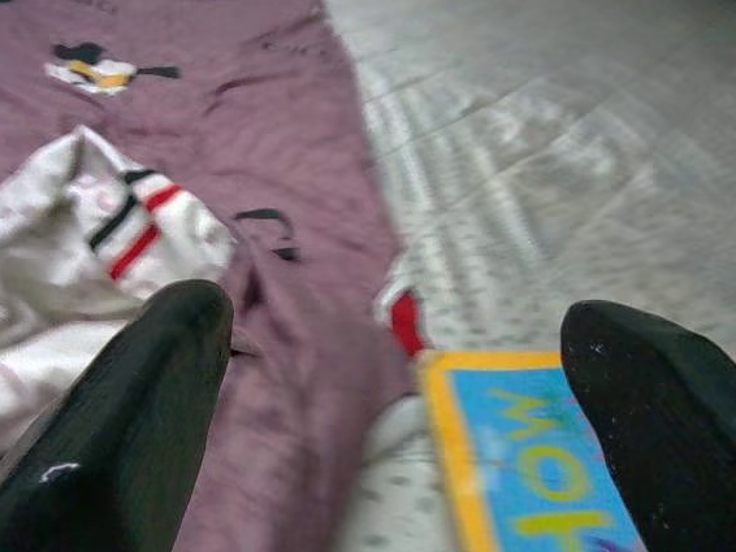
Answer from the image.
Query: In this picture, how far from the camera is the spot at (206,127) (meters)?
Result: 0.478 m
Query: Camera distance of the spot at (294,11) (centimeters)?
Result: 75.2 cm
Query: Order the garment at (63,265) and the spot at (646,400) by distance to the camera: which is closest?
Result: the spot at (646,400)
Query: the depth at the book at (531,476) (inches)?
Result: 10.3 in
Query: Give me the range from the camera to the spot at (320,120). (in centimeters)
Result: 49.1 cm
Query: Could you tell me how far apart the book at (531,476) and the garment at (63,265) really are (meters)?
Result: 0.250 m
